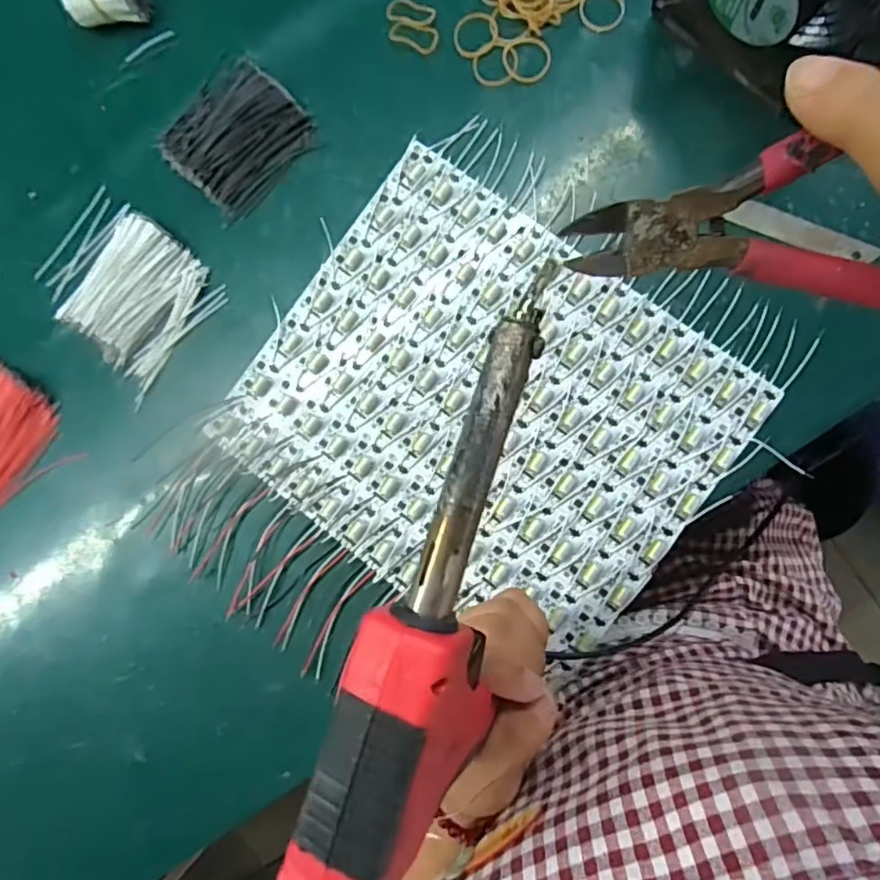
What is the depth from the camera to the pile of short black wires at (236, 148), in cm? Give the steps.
Opposite edges: (285, 88), (192, 185)
True size parallel to the image plane ≈ 9.3 cm
Apparent size = sqrt((285 - 192)^2 + (185 - 88)^2) = 134 px
Focal length ≈ 590 px
Distance from the camera = focal length * true size / apparent size = 590 * 9.3 / 134 = 40.9 cm
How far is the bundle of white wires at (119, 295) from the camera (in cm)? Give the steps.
Opposite edges: (61, 239), (181, 340)
True size parallel to the image plane ≈ 10.9 cm
Apparent size = sqrt((181 - 61)^2 + (340 - 239)^2) = 157 px
Distance from the camera = focal length * true size / apparent size = 590 * 10.9 / 157 = 41.0 cm
